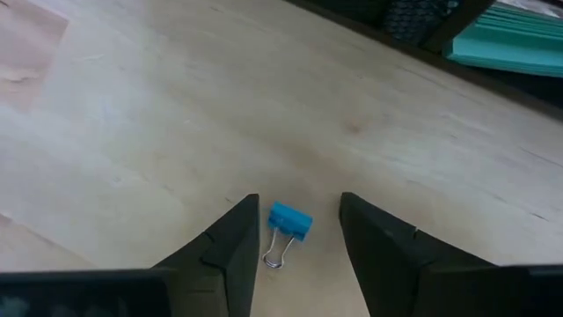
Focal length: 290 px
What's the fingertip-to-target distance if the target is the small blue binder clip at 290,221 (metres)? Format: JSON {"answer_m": 0.013}
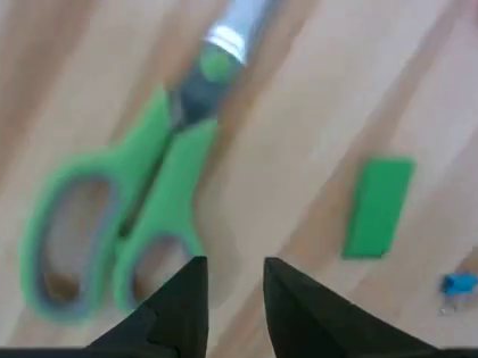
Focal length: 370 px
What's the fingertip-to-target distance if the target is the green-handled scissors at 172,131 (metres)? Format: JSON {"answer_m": 0.058}
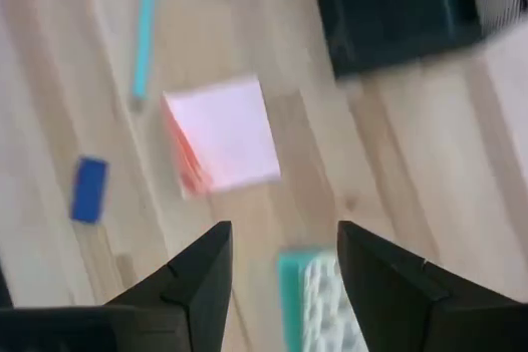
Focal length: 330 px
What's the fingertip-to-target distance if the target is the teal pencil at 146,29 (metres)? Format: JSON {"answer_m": 0.218}
